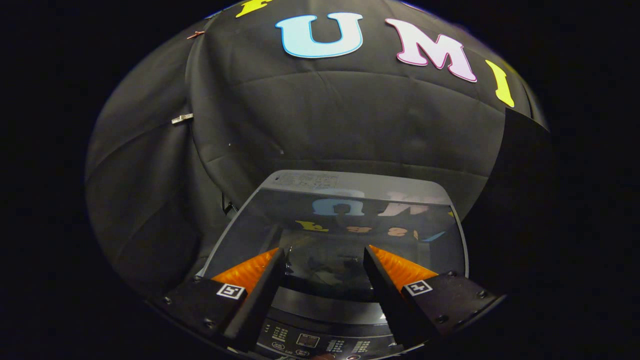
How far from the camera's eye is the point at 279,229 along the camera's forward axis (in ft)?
0.964

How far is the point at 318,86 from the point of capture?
0.434 meters

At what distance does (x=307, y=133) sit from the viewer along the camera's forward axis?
54.2 cm

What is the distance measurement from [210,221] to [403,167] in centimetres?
105.0

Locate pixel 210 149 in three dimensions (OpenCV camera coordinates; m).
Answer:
(-0.519, -0.194, 0.601)

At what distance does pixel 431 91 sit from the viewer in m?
0.363

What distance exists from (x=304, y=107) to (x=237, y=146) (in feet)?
1.157

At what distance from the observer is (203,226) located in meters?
0.746

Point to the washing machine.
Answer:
[320, 305]

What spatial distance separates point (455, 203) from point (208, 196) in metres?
1.251

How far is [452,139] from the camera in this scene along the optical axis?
1.454ft

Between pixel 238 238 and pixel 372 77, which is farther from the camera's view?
pixel 372 77

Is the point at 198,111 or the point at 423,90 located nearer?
the point at 423,90

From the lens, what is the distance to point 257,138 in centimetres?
58.0

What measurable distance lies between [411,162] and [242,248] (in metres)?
0.589

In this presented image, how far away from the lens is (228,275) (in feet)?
0.277

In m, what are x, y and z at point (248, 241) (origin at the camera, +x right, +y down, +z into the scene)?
(-0.126, 0.104, 0.236)

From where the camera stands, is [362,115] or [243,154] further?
[243,154]
